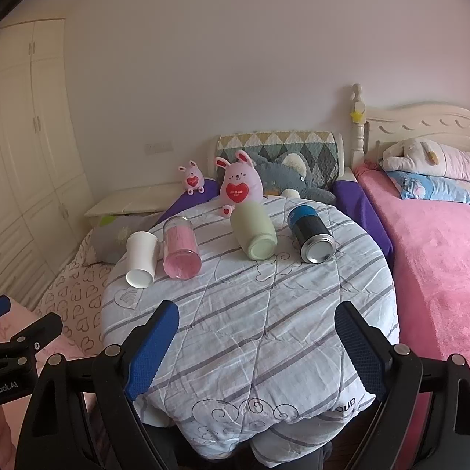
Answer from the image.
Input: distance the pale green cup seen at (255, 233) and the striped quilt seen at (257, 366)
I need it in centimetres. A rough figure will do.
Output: 22 cm
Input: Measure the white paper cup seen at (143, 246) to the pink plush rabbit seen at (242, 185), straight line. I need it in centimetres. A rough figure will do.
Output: 28 cm
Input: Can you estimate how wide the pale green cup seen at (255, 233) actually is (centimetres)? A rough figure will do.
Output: 7 cm
